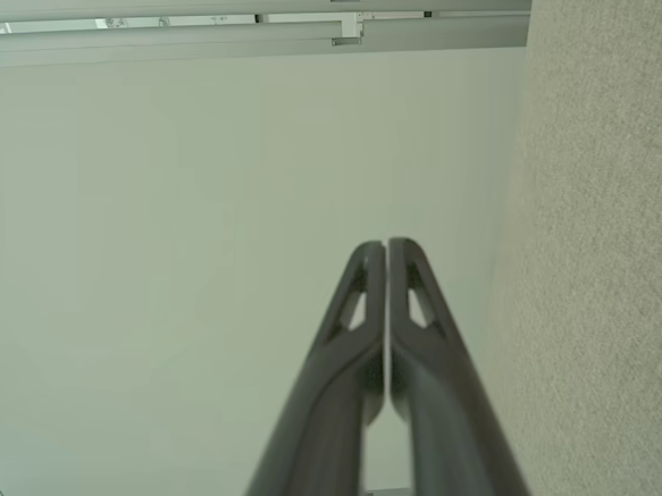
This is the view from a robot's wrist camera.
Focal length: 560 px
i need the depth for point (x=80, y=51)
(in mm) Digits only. 681
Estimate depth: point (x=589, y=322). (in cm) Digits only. 27.5
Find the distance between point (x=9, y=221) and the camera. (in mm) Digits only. 828
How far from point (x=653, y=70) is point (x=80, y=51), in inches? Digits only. 26.0
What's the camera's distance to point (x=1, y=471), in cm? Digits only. 119.6
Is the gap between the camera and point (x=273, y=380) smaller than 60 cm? no
